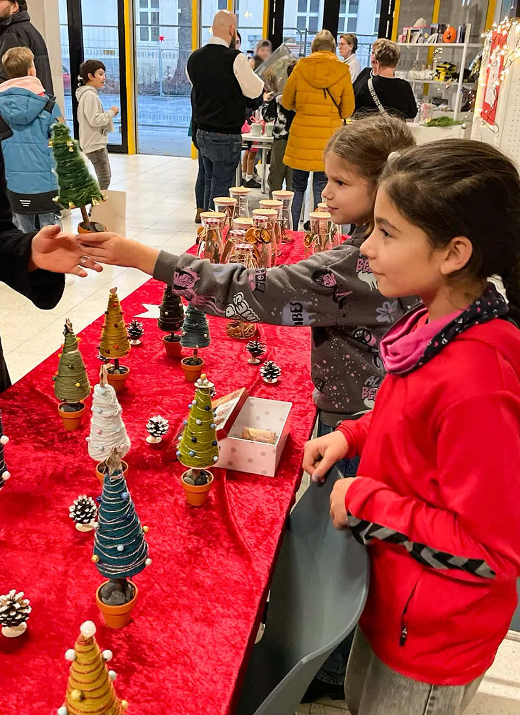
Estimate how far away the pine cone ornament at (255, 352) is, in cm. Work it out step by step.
Edge pixels: (255, 339), (255, 365)
Real size ≈ 8.2 cm
Apparent size = 365 - 339 = 26 px
Focal length ≈ 620 px
Distance from the camera = focal length * real size / apparent size = 620 * 8.2 / 26 = 195.5 cm
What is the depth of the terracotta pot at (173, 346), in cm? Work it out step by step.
Edge pixels: (171, 334), (177, 359)
Real size ≈ 8.2 cm
Apparent size = sqrt((177 - 171)^2 + (359 - 334)^2) = 26 px
Distance from the camera = focal length * real size / apparent size = 620 * 8.2 / 26 = 195.5 cm
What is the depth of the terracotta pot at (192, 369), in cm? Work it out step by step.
Edge pixels: (192, 356), (192, 382)
Real size ≈ 7.7 cm
Apparent size = 382 - 356 = 26 px
Distance from the camera = focal length * real size / apparent size = 620 * 7.7 / 26 = 183.6 cm
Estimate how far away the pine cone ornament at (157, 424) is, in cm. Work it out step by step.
Edge pixels: (145, 426), (169, 425)
Real size ≈ 5.8 cm
Apparent size = sqrt((169 - 145)^2 + (426 - 425)^2) = 24 px
Distance from the camera = focal length * real size / apparent size = 620 * 5.8 / 24 = 149.8 cm
